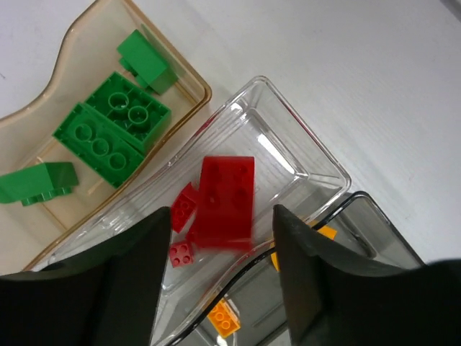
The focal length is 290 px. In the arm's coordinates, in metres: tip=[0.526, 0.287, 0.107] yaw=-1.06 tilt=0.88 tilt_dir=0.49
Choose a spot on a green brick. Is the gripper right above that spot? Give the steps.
Green brick: at (151, 70)
Spot straight below the gripper: (222, 205)
Gap right in the image ≈ -0.045 m
Gap up in the image ≈ 0.088 m
Image right, in the arm's axes = (cos(yaw), sin(yaw)) = (cos(-1.06), sin(-1.06)) = (0.489, -0.872)
Image up, in the arm's axes = (-sin(yaw), cos(yaw)) = (0.872, 0.489)
Move = gap right × image right + gap up × image up = -0.045 × (0.489, -0.872) + 0.088 × (0.872, 0.489) = (0.055, 0.082) m
Target = tip + move = (0.526, 0.287) + (0.055, 0.082) = (0.581, 0.369) m
Length of the move = √(0.055² + 0.082²) = 0.099 m
Lined up (within 0.02 m)? 0.099 ≥ 0.02, so no
